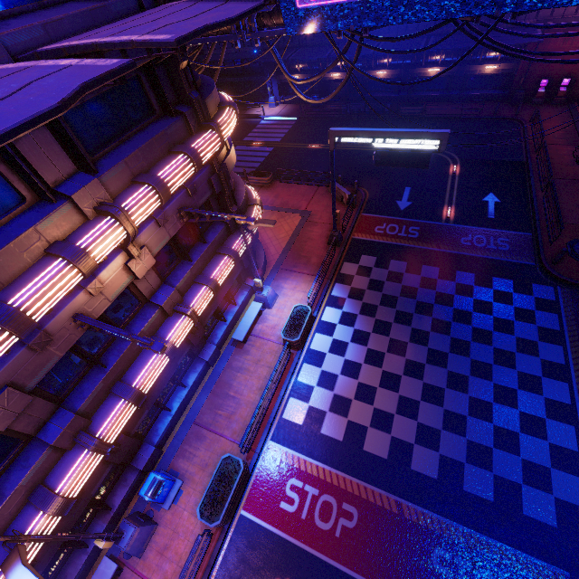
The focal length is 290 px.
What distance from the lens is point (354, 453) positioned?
11.8 m

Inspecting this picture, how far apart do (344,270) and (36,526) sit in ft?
53.5

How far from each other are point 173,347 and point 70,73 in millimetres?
8687

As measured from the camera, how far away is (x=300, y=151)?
28828 millimetres

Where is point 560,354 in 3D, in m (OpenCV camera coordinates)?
(12.20, 2.91, 13.04)

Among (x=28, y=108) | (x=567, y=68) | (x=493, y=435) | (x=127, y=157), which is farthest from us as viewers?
(x=567, y=68)

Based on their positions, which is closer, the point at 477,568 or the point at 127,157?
the point at 127,157

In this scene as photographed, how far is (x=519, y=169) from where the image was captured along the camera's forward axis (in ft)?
71.6

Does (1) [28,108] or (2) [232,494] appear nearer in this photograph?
(1) [28,108]

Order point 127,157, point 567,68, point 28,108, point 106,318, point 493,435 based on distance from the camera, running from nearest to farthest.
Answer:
1. point 28,108
2. point 127,157
3. point 106,318
4. point 493,435
5. point 567,68

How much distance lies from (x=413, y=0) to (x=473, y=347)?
14185 millimetres

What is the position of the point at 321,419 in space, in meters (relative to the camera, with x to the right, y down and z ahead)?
(1.42, 5.75, 12.81)

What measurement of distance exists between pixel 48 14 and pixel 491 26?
13547mm

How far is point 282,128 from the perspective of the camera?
33.0 m

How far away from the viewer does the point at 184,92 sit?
988cm

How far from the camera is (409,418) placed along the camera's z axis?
1231cm

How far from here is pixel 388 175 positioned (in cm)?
2388

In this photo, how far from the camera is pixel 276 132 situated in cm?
3250

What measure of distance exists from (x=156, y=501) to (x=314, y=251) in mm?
15066

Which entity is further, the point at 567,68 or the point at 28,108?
the point at 567,68

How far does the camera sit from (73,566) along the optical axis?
33.2 ft

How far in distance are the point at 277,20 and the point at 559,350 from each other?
1955cm

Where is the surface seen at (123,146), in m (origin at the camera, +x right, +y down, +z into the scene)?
(-5.03, -4.34, 8.77)
